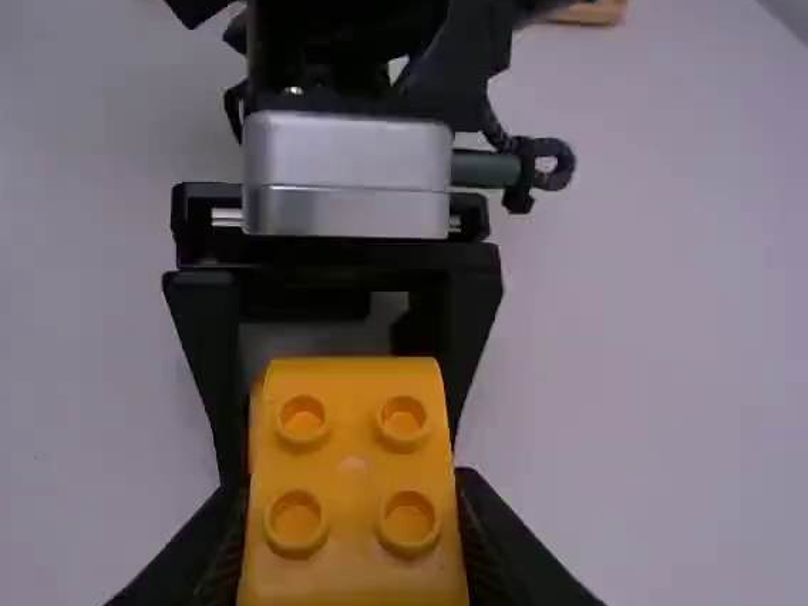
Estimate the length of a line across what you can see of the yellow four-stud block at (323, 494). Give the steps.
Actual span ≈ 3.1 cm
Edge pixels: (249, 494), (455, 494)
Apparent span = 455 - 249 = 206 px
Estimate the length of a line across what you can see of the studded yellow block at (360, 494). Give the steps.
Actual span ≈ 3.1 cm
Edge pixels: (249, 494), (455, 494)
Apparent span = 455 - 249 = 206 px
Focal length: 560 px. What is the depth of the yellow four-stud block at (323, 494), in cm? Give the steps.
Distance = focal length · actual span / apparent span = 560 · 3.1 / 206 = 8.4 cm
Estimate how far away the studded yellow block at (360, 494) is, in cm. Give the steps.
Distance = focal length · actual span / apparent span = 560 · 3.1 / 206 = 8.4 cm
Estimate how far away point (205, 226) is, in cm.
17.1
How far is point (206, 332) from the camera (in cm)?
15.8
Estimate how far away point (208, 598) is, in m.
0.062
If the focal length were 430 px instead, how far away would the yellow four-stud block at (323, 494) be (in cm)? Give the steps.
Distance = focal length · actual span / apparent span = 430 · 3.1 / 206 = 6.5 cm
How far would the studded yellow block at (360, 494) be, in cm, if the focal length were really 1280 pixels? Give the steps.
Distance = focal length · actual span / apparent span = 1280 · 3.1 / 206 = 19.3 cm
